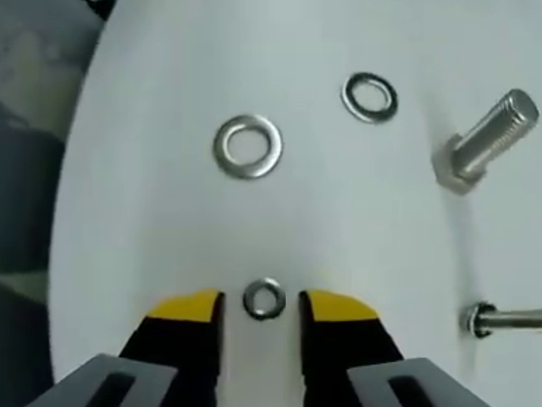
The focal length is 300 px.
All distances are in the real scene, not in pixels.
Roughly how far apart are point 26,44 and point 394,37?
282 mm

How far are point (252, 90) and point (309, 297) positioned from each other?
0.119 metres

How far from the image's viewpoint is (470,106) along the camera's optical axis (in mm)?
163

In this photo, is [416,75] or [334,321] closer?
[334,321]

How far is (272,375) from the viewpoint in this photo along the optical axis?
0.404ft

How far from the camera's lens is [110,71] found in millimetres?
173

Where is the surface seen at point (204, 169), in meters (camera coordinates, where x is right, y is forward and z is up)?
(-0.034, 0.151, 0.017)

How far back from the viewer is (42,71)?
17.0 cm

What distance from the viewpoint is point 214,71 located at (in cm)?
17.0

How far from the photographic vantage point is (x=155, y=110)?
162 millimetres

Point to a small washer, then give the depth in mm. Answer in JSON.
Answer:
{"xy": [263, 299], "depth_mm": 134}

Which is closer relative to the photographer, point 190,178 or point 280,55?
point 190,178

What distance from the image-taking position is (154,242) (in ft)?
0.462

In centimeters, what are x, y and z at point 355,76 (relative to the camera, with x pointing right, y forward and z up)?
(5.3, 16.6, 7.6)

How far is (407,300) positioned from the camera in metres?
0.131

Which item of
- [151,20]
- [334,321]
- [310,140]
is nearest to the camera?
[334,321]

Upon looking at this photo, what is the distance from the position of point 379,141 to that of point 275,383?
135 mm

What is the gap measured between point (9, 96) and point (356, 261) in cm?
26.6
